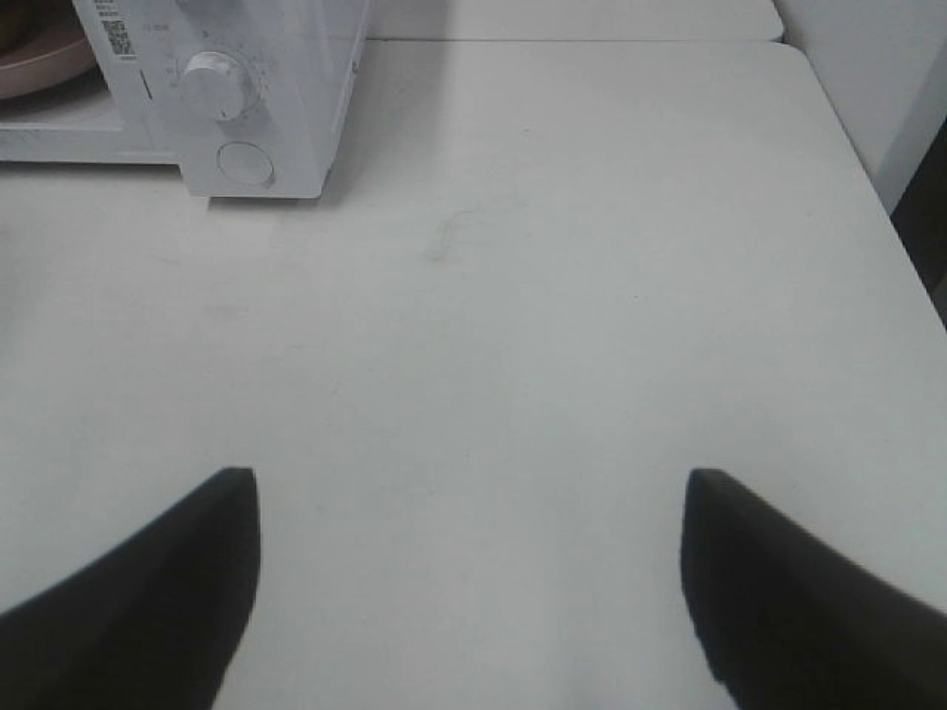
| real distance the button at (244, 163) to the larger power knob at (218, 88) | 6.8 cm |
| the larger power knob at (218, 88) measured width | 4.2 cm |
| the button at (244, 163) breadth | 3.6 cm |
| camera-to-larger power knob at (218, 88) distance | 43.3 cm |
